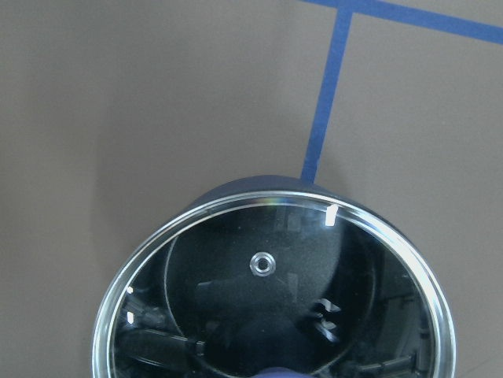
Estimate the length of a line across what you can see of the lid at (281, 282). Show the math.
Real size ~ 16.4 cm
Edge pixels: (112, 282), (435, 282)
Apparent size = 435 - 112 = 323 px
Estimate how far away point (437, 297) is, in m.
0.184
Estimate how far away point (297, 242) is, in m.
0.229
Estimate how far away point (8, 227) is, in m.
0.254
